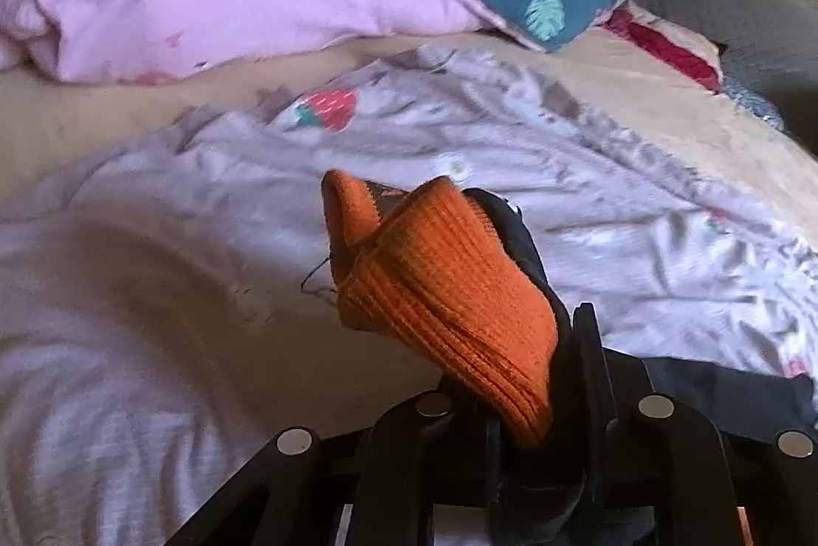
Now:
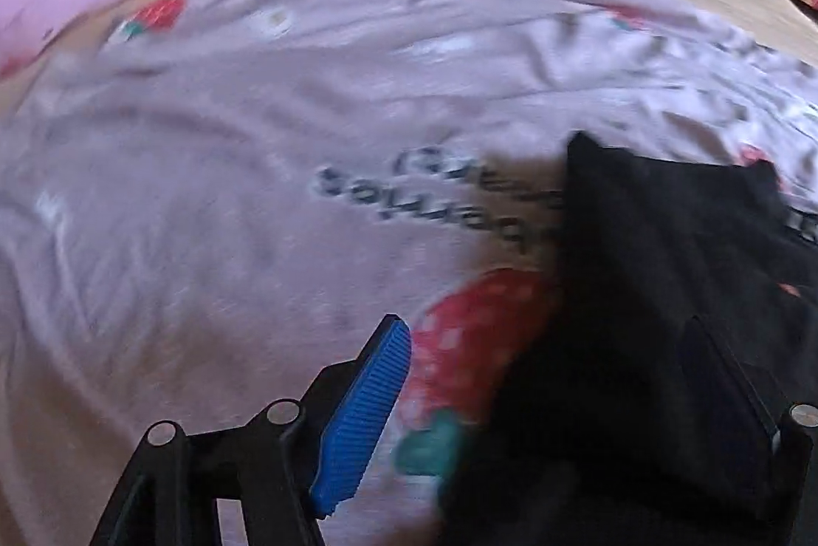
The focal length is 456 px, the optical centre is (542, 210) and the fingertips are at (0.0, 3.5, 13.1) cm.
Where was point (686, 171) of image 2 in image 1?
[752, 380]
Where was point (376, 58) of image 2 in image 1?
[548, 242]
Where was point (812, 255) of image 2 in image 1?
out of view
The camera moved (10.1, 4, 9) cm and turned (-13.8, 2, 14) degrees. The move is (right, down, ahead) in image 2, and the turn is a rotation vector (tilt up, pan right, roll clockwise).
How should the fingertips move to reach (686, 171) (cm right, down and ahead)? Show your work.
Same point in image 1: (752, 380)
Lens distortion: too large to triangulate
Depth ≈ 28.7 cm
Right of the camera ≈ 9.4 cm
Down from the camera ≈ -2.6 cm
Offset = (right, down, depth) - fingertips = (9.4, -2.6, 28.7) - (0.0, 3.5, 13.1) = (9.4, -6.1, 15.6) cm
Would closing now pinch that exact spot? no
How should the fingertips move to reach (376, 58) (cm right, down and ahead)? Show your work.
Same point in image 1: (548, 242)
Lens distortion: too large to triangulate
Depth ≈ 29.2 cm
Right of the camera ≈ -11.6 cm
Down from the camera ≈ -10.6 cm
Offset = (right, down, depth) - fingertips = (-11.6, -10.6, 29.2) - (0.0, 3.5, 13.1) = (-11.6, -14.1, 16.1) cm
Would closing now pinch that exact spot? no
